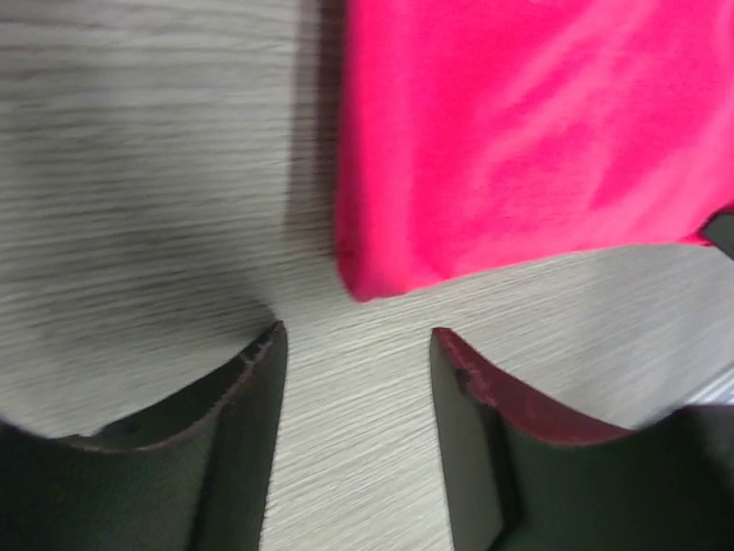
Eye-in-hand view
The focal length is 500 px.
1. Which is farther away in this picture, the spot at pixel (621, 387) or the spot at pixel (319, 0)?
The spot at pixel (621, 387)
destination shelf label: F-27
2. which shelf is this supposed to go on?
shelf F-27
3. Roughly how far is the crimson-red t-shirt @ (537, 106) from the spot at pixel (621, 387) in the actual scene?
Around 28.4 cm
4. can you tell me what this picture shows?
a close-up of bright pinkish-red cloth on a grey wood-grain surface, with two dark gripper fingers at the bottom.
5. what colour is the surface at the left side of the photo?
grey
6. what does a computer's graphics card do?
it does the calculations needed to draw images and video on the screen.
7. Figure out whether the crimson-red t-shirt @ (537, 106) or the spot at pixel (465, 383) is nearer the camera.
The spot at pixel (465, 383)
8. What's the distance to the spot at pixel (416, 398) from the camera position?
Around 21.0 cm
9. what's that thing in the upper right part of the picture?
it's a piece of bright pinkish-red fabric that looks folded.
